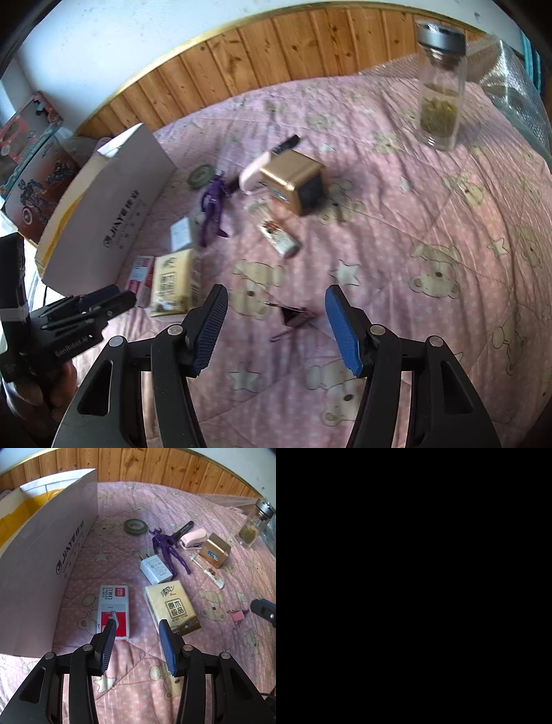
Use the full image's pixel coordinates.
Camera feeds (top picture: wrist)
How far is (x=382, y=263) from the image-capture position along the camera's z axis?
0.170m

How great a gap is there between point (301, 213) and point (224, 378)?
17.9 centimetres

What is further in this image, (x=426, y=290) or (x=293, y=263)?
(x=293, y=263)

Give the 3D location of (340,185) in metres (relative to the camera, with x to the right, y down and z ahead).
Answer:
(0.074, -0.056, 0.233)

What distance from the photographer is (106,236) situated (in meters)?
0.248

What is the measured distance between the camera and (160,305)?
0.183m

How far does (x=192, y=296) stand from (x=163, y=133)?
0.583 meters

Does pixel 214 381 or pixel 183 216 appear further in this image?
pixel 183 216

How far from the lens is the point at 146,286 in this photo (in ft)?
0.726

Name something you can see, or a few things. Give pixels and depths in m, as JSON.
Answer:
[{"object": "binder clip", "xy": [295, 317], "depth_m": 0.169}]

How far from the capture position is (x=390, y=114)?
286 millimetres

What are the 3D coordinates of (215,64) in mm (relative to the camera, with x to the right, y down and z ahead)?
(-164, -464, 427)

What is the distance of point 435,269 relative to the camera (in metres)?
0.149

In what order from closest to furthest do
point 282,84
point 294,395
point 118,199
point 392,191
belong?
point 294,395
point 392,191
point 118,199
point 282,84

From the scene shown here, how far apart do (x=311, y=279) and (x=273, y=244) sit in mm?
50

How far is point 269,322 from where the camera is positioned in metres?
0.172

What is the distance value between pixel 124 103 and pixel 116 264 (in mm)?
630

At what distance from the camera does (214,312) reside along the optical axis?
0.092 metres
